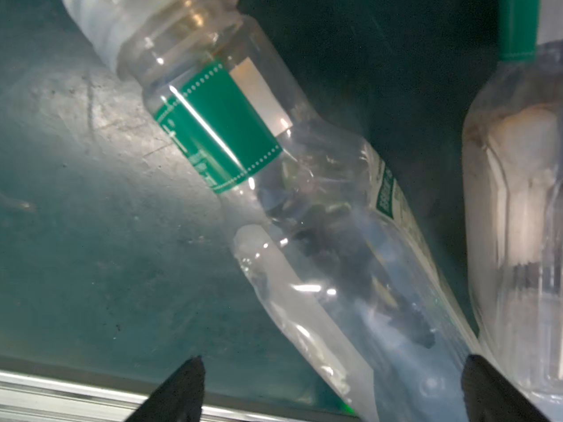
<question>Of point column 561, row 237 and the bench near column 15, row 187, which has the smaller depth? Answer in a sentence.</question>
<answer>Point column 561, row 237 sits closer.</answer>
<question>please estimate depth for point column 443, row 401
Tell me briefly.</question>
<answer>Looks like 109 millimetres.</answer>
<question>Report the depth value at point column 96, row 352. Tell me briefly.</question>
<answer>Approximately 210 millimetres.</answer>
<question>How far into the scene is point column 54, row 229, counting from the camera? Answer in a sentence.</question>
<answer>It's about 160 millimetres away.</answer>
